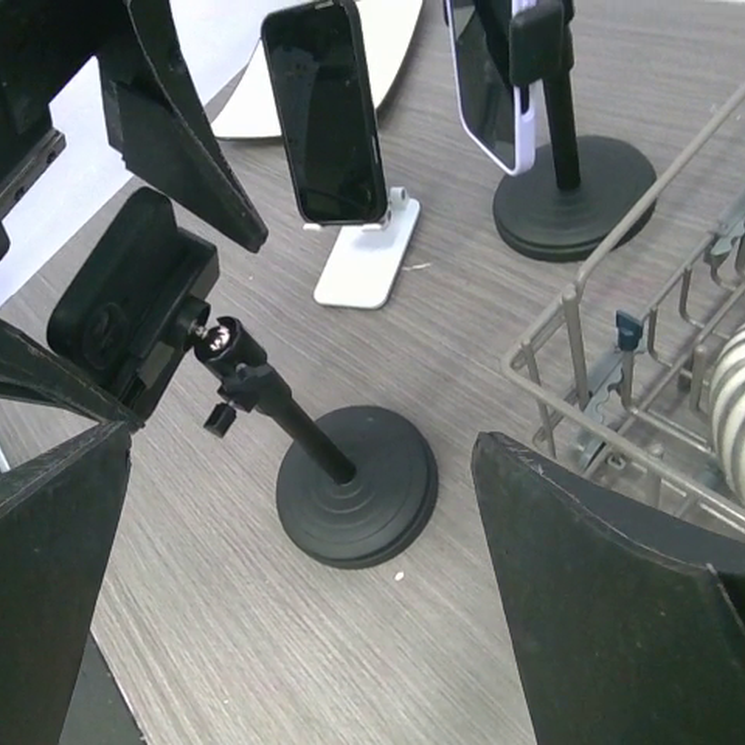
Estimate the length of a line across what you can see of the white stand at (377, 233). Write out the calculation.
True size ≈ 11.1 cm
Endpoints: (346, 306), (397, 188)
Size in the image = √((397 - 346)² + (306 - 188)²) = 129 px
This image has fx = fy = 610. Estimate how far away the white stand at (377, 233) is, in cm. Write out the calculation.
Depth = focal length × true size / size in the image = 610 × 11.1 / 129 = 52.5 cm
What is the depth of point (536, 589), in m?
0.109
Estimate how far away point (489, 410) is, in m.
0.399
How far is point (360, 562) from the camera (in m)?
0.376
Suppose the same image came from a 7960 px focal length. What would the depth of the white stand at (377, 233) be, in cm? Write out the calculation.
Depth = focal length × true size / size in the image = 7960 × 11.1 / 129 = 684.9 cm
